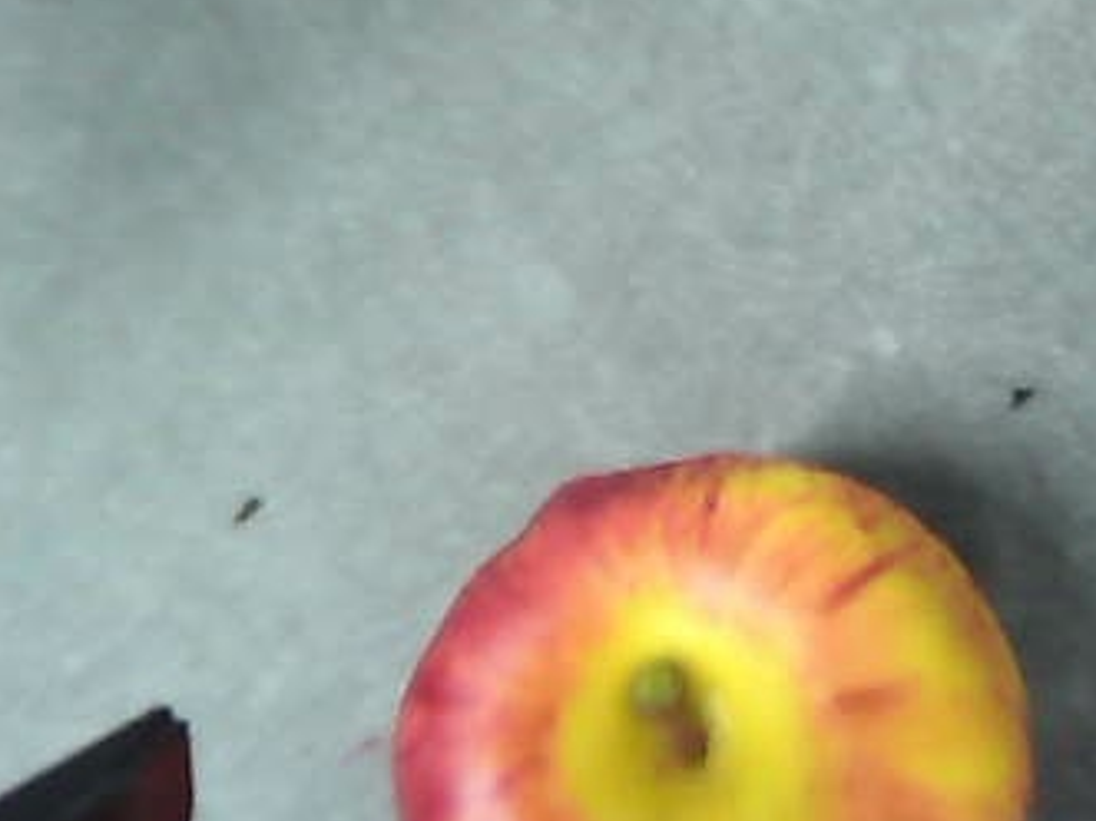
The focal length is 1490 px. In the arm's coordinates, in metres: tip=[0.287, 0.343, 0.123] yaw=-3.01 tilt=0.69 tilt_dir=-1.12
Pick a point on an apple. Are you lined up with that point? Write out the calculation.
Apple: at (716, 763)
Where the gripper would land if it went straight down: (764, 763)
Offset right in the picture ≈ -0.006 m
Offset up in the picture ≈ 0.001 m
Picture right, in the arm's axes = (cos(yaw), sin(yaw)) = (cos(-3.01), sin(-3.01)) = (-0.991, -0.131)
Picture up, in the arm's axes = (-sin(yaw), cos(yaw)) = (0.131, -0.991)
Move = offset right * picture right + offset up * picture up = -0.006 * (-0.991, -0.131) + 0.001 * (0.131, -0.991) = (0.006, 0.000) m
Goal = tip + move = (0.287, 0.343) + (0.006, 0.000) = (0.293, 0.343) m
Distance to move = sqrt(0.006^2 + 0.000^2) = 0.006 m
Lined up (within 0.02 m)? 0.006 < 0.02, so yes
